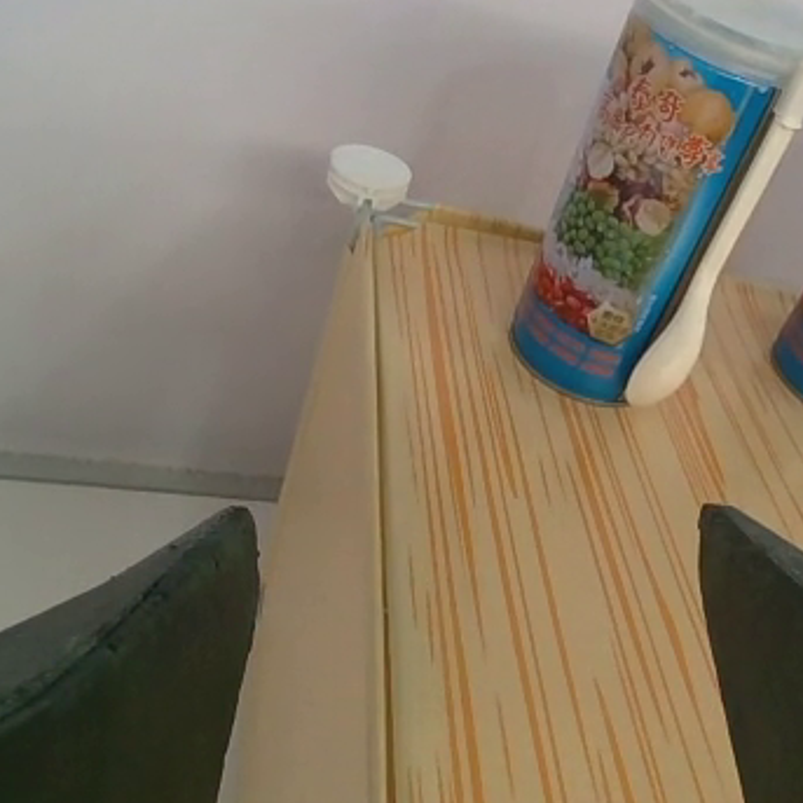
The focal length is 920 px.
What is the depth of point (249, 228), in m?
0.531
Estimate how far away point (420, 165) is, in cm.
52.3
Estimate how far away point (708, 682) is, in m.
0.265
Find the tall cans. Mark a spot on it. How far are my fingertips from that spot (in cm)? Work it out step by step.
Where the fingertips would meet: pixel (475, 532), depth: about 14.9 cm
Tall cans: pixel (663, 195), depth: about 29.4 cm
Ahead = object depth - fingertip depth = 29.4 - 14.9 = 14.5 cm
Right of the fingertips: about 5.8 cm
Down from the fingertips: about -9.0 cm
Straight-line distance = sqrt(ahead^2 + right^2 + down^2) = sqrt(14.5^2 + 5.8^2 + (-9.0)^2) = 18.0 cm
